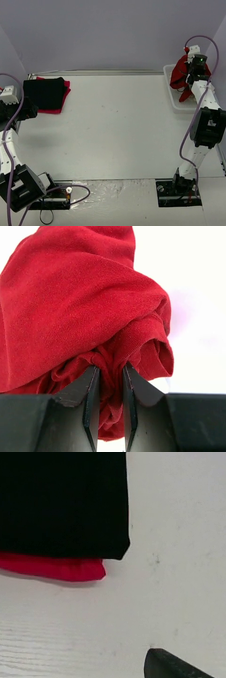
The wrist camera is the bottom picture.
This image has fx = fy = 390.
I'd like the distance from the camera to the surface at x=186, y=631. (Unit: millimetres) 388
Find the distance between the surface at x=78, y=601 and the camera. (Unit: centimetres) 36.2
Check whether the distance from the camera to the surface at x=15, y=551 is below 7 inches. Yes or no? No
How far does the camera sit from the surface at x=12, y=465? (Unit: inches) 12.7
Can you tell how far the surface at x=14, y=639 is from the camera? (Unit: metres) 0.330
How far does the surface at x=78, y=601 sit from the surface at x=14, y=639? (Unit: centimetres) 7.0
